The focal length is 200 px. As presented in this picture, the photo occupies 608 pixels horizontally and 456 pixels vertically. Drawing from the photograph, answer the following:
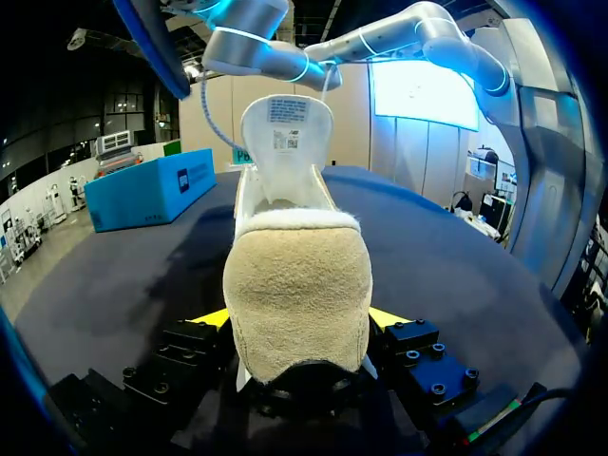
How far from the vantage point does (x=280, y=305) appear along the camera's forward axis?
6.5 cm

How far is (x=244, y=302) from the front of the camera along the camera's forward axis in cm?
6.8

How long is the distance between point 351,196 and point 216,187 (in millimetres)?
453

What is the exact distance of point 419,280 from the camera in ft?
0.645

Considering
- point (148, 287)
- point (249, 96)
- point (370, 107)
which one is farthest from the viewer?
point (249, 96)

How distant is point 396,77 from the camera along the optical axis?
51.70 inches

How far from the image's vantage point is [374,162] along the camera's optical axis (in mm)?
2026

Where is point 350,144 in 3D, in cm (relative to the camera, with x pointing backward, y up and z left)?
(-198.1, 94.9, -51.5)

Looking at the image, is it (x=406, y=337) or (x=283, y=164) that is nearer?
(x=406, y=337)

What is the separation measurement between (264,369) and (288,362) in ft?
0.037

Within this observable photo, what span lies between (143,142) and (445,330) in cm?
716.7

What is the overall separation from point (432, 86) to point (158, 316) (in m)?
2.178

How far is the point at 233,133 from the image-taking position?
84.33 inches

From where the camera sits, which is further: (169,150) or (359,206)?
(169,150)

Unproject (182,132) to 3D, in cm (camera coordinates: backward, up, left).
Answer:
(-212.2, 135.8, 161.7)

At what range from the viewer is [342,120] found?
1.873 meters

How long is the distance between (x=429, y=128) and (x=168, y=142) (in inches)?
247.11

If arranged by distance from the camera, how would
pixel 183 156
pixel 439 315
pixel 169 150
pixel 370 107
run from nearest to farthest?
pixel 439 315 → pixel 183 156 → pixel 370 107 → pixel 169 150

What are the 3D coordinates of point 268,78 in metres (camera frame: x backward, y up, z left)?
(-1.768, 1.757, 0.386)

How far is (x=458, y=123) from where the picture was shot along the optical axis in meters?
1.186

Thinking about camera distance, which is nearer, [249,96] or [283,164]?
[283,164]

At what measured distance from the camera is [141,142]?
4.191m
